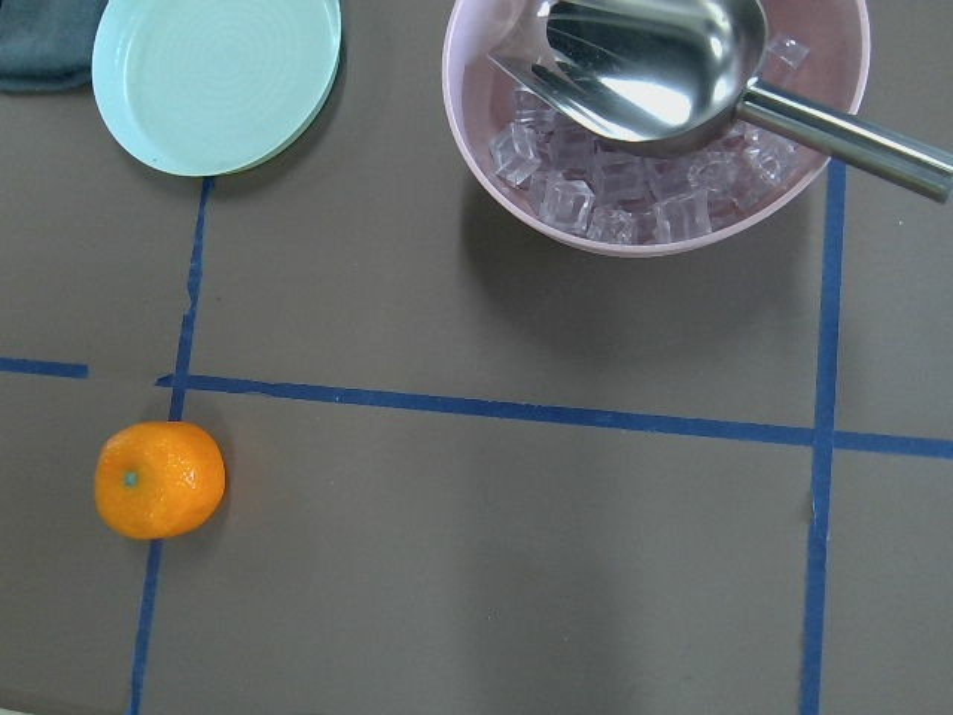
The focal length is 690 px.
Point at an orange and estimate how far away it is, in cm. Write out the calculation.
Position in the image: (160, 469)
Edges: (160, 422), (160, 536)
Apparent span = 536 − 422 = 114 px
True span ≈ 6.9 cm
Depth = focal length × true span / apparent span = 690 × 6.9 / 114 = 41.8 cm
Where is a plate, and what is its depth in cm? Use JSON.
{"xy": [206, 85], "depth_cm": 48.3}
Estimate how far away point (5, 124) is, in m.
0.516
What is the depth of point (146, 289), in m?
0.477
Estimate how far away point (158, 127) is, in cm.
48.4
